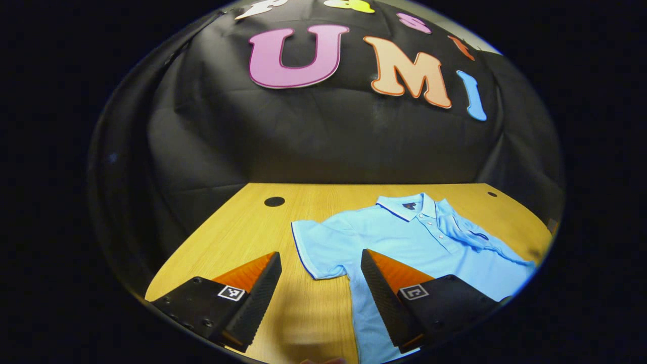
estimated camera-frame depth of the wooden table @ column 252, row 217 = 0.315 m.
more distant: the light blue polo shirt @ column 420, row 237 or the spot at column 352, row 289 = The light blue polo shirt @ column 420, row 237.
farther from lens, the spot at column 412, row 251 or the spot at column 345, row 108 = The spot at column 345, row 108.
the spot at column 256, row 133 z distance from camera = 0.436 m.
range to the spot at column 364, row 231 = 0.285 m.
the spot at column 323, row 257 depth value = 0.216 m.
